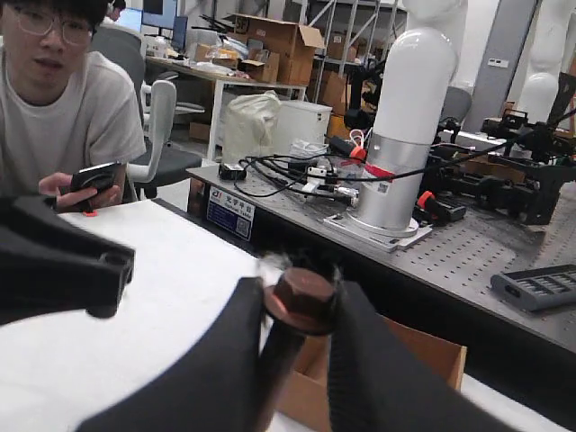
* **depth at the spot at pixel (310, 36) (feet):** 10.3
* **distance camera to the spot at pixel (245, 104) (feet):** 9.5
* **nearer item, the spot at pixel (364, 105) vs the spot at pixel (345, 164):** spot at pixel (345, 164)
* **straight-line distance the spot at pixel (310, 36) to the spot at pixel (345, 164) (feet):** 8.3
* **range offset the spot at pixel (344, 29) behind the spot at pixel (47, 355) (feet):** 12.3
* **range to the spot at pixel (226, 19) (feet):** 11.3
